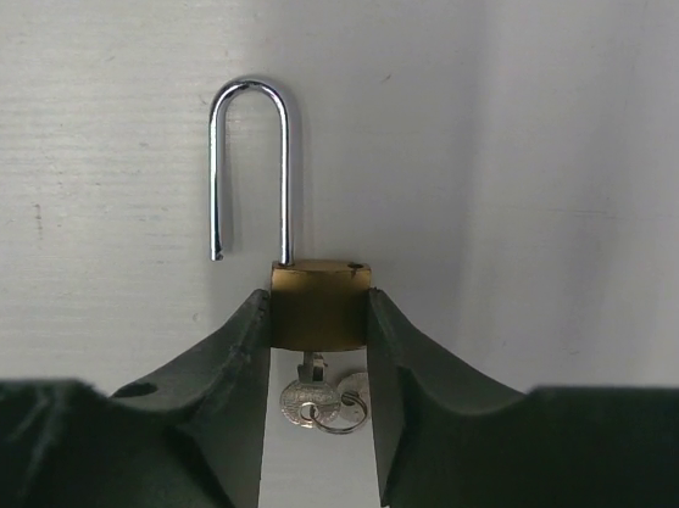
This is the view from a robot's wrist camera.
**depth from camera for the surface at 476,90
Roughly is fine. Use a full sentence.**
Measured from the camera, the surface at 476,90 is 138 mm away.

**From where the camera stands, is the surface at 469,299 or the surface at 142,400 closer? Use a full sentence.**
Comparing the surface at 469,299 with the surface at 142,400, the nearer to the camera is the surface at 142,400.

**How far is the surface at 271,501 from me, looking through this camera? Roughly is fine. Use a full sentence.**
Seen from the camera, the surface at 271,501 lies at a depth of 176 mm.

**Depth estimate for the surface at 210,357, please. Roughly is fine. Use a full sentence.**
From the lens, the surface at 210,357 is about 90 mm away.

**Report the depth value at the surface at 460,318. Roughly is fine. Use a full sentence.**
The surface at 460,318 is at a depth of 160 mm.

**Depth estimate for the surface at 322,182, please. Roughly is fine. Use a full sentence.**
The camera sees the surface at 322,182 at a depth of 142 mm.

